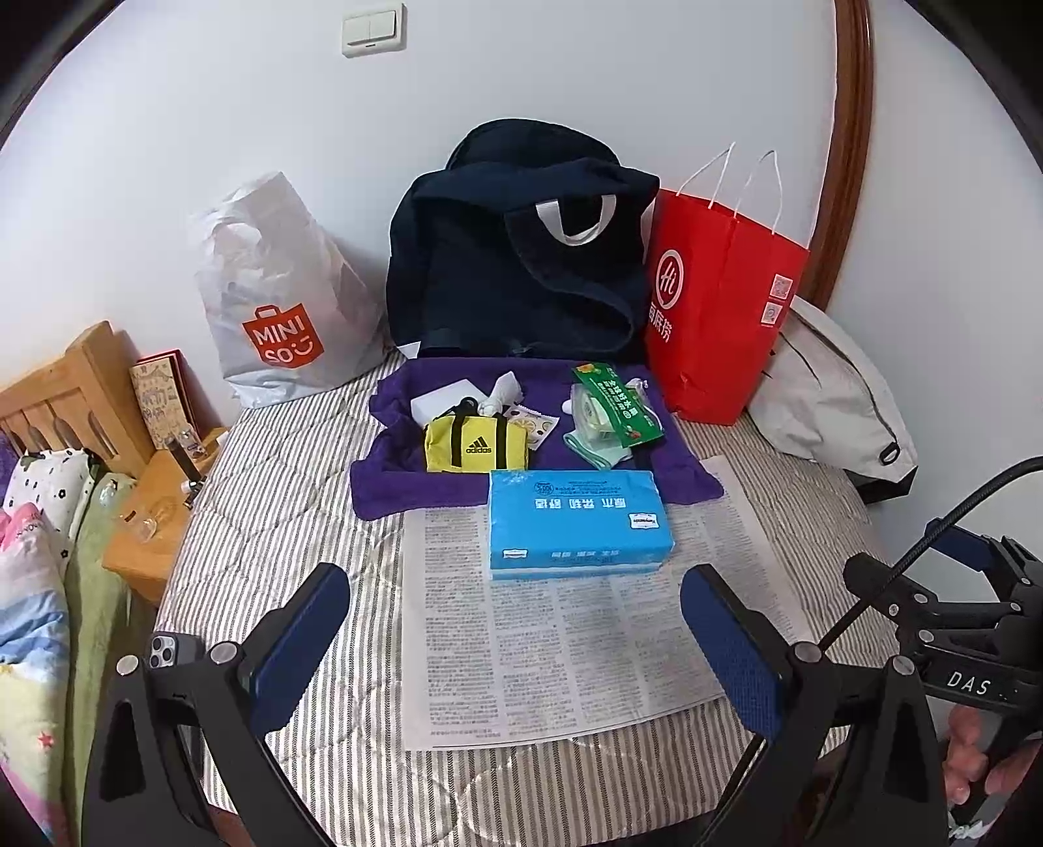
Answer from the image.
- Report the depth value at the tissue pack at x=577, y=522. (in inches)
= 12.6
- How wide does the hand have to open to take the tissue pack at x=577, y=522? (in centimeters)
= 9.3
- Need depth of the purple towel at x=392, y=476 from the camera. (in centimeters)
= 37.2
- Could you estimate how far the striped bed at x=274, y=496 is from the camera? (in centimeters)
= 39.3
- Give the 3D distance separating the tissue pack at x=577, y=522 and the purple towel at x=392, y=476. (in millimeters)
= 180
